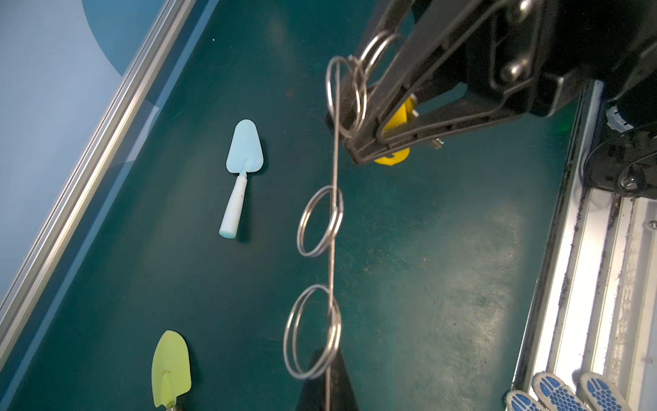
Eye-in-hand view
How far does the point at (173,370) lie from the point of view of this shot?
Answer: Roughly 34.8 centimetres.
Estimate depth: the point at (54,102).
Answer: Estimated at 36.9 centimetres.
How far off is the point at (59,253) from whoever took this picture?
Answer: Looks like 37.7 centimetres.
